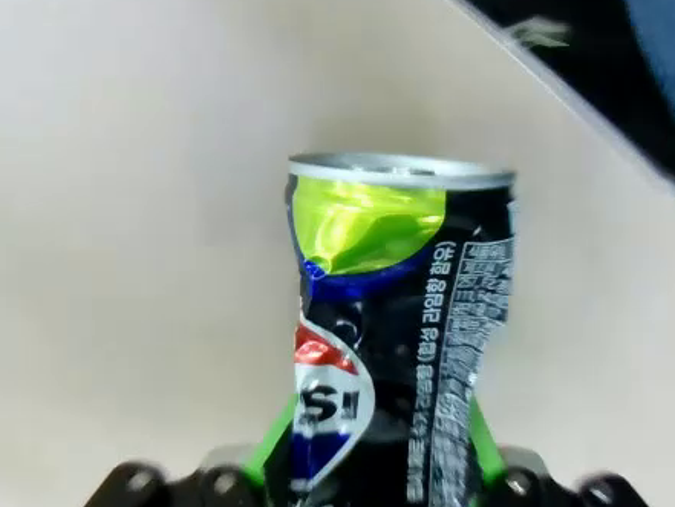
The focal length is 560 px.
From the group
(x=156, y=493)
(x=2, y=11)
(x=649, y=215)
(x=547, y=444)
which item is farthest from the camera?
(x=547, y=444)

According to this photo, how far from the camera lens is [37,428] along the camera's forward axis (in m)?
0.186

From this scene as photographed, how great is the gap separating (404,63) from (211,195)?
0.226 ft

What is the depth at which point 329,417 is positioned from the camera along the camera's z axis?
0.112m

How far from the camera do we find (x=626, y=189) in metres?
0.172

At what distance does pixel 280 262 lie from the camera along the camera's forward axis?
17.2cm

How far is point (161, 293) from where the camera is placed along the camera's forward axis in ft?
0.565

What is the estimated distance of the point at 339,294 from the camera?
10.7 cm

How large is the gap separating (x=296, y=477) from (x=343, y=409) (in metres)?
0.020

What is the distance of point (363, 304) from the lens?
0.351 ft

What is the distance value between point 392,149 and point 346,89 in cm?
2.2

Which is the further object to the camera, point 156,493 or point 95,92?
point 95,92

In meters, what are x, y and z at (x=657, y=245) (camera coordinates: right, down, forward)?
(0.117, -0.004, 0.180)

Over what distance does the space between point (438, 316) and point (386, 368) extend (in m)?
0.015

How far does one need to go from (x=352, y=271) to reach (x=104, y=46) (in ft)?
0.342

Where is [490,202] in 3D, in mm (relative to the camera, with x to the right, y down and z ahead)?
(30, -10, 107)

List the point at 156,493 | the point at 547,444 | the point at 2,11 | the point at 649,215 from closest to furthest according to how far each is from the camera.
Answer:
the point at 156,493, the point at 2,11, the point at 649,215, the point at 547,444

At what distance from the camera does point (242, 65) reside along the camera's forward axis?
151 mm

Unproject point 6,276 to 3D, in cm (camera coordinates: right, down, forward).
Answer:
(-11.2, 0.7, 16.6)

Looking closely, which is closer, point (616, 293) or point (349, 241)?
point (349, 241)

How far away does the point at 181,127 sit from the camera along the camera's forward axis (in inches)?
6.14

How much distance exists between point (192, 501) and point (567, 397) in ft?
0.500

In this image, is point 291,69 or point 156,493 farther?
point 291,69
